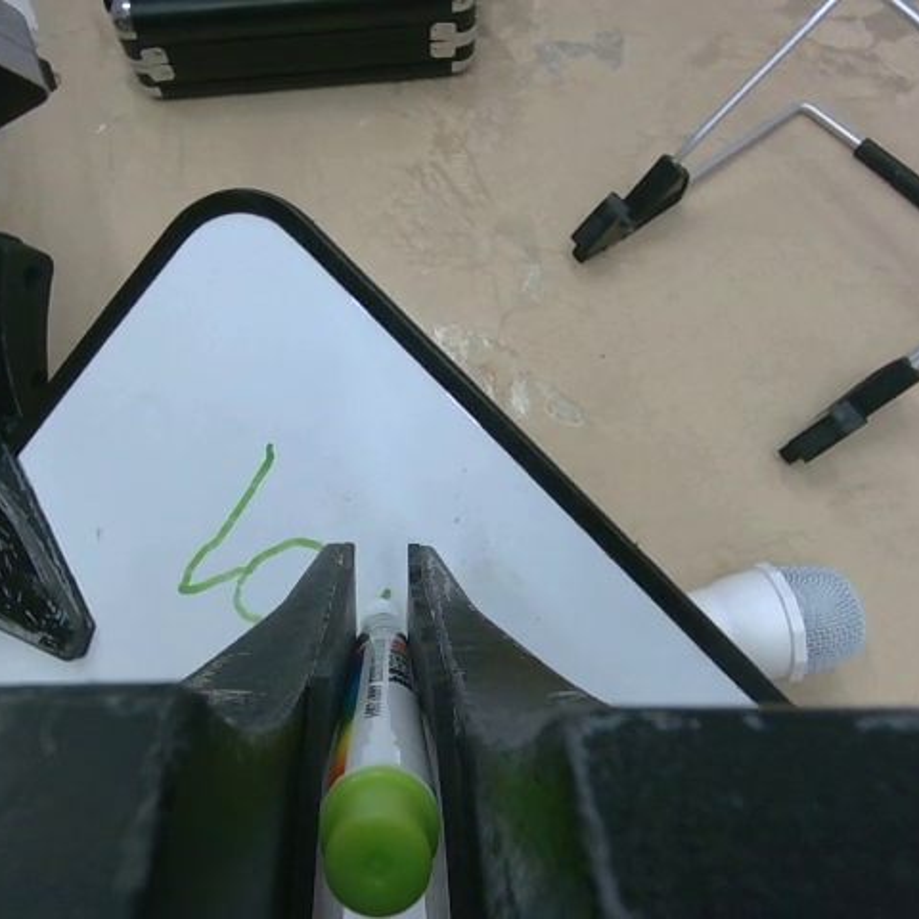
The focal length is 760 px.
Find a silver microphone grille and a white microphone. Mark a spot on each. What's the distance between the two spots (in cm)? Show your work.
Silver microphone grille: at (831, 611), depth ~ 29.7 cm
White microphone: at (793, 621), depth ~ 29.4 cm
Gap across the image ~ 1.7 cm
Depth gap = 29.7 - 29.4 = 0.3 cm
Straight-line distance = sqrt(gap across the image**2 + depth gap**2) = sqrt(1.7**2 + 0.3**2) = 1.7 cm
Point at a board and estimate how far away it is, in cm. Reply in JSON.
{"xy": [253, 412], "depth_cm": 19.2}
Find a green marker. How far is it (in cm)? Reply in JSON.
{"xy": [381, 812], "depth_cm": 7.4}
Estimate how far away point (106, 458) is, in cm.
20.4
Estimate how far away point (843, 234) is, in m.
0.40
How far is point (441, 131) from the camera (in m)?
0.44
